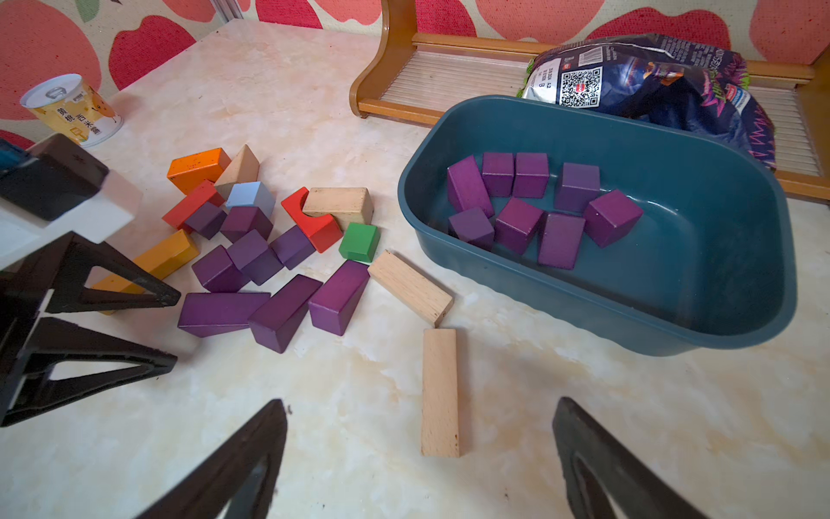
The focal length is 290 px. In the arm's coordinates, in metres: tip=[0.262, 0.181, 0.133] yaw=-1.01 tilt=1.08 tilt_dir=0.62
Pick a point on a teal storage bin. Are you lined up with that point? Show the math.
Teal storage bin: pixel (693, 283)
Where the gripper would land, going straight down: (436, 442)
Error right in the picture ≈ 0.202 m
Error up in the picture ≈ 0.098 m
Picture right, in the arm's axes = (cos(yaw), sin(yaw)) = (cos(-1.01), sin(-1.01)) = (0.532, -0.847)
Picture up, in the arm's axes = (-sin(yaw), cos(yaw)) = (0.847, 0.532)
Move = error right * picture right + error up * picture up = 0.202 * (0.532, -0.847) + 0.098 * (0.847, 0.532) = (0.190, -0.119) m
New position = tip + move = (0.262, 0.181) + (0.190, -0.119) = (0.452, 0.062) m
Length of the move = sqrt(0.190^2 + (-0.119)^2) = 0.224 m
Lined up (within 0.02 m)? 0.224 >= 0.02, so no
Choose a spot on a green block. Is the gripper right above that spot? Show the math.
Green block: pixel (361, 236)
Where the gripper would land, going straight down: (436, 442)
Error right in the picture ≈ -0.065 m
Error up in the picture ≈ 0.154 m
Picture right, in the arm's axes = (cos(yaw), sin(yaw)) = (cos(-1.01), sin(-1.01)) = (0.532, -0.847)
Picture up, in the arm's axes = (-sin(yaw), cos(yaw)) = (0.847, 0.532)
Move = error right * picture right + error up * picture up = -0.065 * (0.532, -0.847) + 0.154 * (0.847, 0.532) = (0.096, 0.137) m
New position = tip + move = (0.262, 0.181) + (0.096, 0.137) = (0.358, 0.318) m
Length of the move = sqrt(0.096^2 + 0.137^2) = 0.167 m
Lined up (within 0.02 m)? 0.167 >= 0.02, so no
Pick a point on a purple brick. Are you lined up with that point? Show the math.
Purple brick: pixel (333, 305)
Where the gripper would land, going straight down: (436, 442)
Error right in the picture ≈ -0.078 m
Error up in the picture ≈ 0.086 m
Picture right, in the arm's axes = (cos(yaw), sin(yaw)) = (cos(-1.01), sin(-1.01)) = (0.532, -0.847)
Picture up, in the arm's axes = (-sin(yaw), cos(yaw)) = (0.847, 0.532)
Move = error right * picture right + error up * picture up = -0.078 * (0.532, -0.847) + 0.086 * (0.847, 0.532) = (0.031, 0.112) m
New position = tip + move = (0.262, 0.181) + (0.031, 0.112) = (0.293, 0.293) m
Length of the move = sqrt(0.031^2 + 0.112^2) = 0.116 m
Lined up (within 0.02 m)? 0.116 >= 0.02, so no
